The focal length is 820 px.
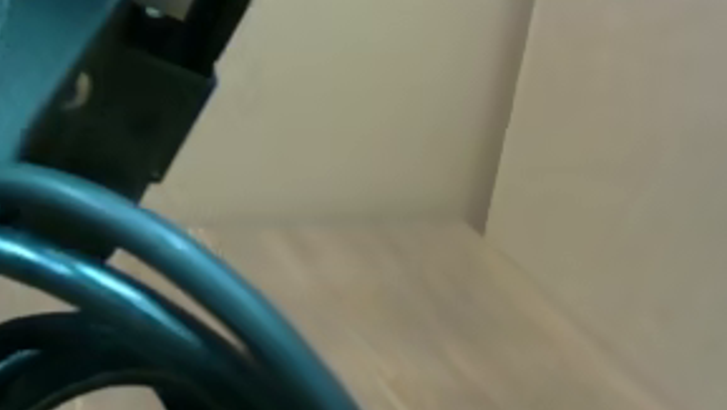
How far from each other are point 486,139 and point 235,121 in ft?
1.166

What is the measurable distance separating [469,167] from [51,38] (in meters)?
1.096

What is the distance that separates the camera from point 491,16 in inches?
43.46

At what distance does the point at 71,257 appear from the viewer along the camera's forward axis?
8.2cm

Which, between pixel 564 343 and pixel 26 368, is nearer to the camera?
pixel 26 368

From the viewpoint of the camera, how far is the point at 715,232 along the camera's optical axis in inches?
28.99

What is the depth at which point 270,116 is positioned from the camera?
1066 mm

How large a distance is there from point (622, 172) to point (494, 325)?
221mm

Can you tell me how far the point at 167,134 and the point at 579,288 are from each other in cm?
78.8

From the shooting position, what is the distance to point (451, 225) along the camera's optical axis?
1219 millimetres

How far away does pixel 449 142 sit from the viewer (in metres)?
1.161

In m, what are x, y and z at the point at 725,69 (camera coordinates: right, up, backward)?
(0.298, 0.112, -0.734)

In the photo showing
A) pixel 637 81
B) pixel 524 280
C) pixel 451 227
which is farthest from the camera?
pixel 451 227

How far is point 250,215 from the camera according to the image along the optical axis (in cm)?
111.0

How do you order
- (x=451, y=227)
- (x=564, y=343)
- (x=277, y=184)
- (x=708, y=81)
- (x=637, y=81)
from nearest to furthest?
1. (x=708, y=81)
2. (x=637, y=81)
3. (x=564, y=343)
4. (x=277, y=184)
5. (x=451, y=227)

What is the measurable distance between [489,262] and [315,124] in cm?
29.5

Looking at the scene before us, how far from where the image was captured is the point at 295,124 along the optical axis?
1.082 m

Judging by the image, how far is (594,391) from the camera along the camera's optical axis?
0.843 m

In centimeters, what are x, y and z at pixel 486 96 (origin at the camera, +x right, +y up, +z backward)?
(16.1, 14.4, -114.8)

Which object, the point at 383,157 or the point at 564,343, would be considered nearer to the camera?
the point at 564,343

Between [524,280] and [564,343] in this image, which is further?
[524,280]

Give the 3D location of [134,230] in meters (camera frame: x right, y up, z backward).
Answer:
(-0.023, -0.003, -0.081)

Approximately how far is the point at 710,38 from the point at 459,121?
1.423ft
